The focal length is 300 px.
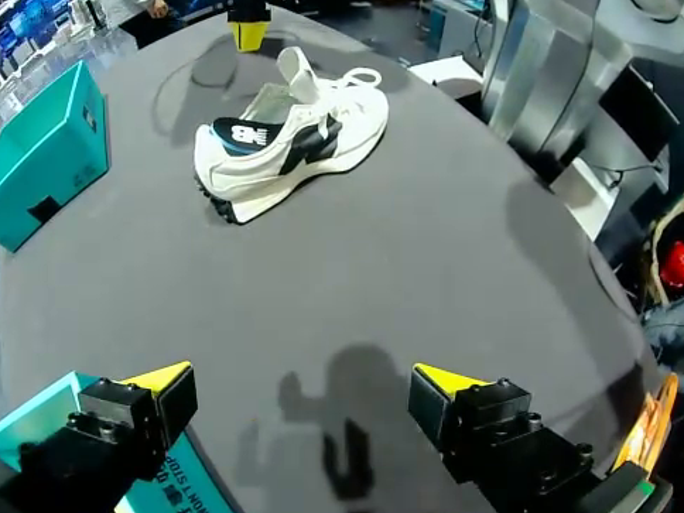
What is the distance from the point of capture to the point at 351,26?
86.83 inches

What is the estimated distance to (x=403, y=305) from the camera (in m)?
0.318

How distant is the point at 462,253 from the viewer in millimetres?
346

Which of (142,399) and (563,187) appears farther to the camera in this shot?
(563,187)

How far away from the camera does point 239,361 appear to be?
0.287m

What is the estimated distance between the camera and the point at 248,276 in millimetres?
328

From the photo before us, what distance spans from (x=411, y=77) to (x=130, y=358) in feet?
2.173

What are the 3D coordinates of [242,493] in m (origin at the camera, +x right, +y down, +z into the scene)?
(-0.096, 0.247, 0.224)

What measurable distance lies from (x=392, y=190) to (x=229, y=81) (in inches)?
16.20

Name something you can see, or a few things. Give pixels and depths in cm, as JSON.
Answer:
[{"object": "shoe", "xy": [291, 142], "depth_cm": 30.7}]

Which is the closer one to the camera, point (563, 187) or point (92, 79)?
point (92, 79)

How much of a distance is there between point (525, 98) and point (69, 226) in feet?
3.327

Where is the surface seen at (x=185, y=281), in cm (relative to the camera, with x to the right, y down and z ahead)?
(-18.6, 3.0, 32.2)

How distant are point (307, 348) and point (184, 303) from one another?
154 mm

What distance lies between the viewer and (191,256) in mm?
336

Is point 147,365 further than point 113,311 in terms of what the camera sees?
No

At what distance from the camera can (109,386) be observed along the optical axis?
2.36 inches

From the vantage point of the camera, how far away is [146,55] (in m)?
0.614
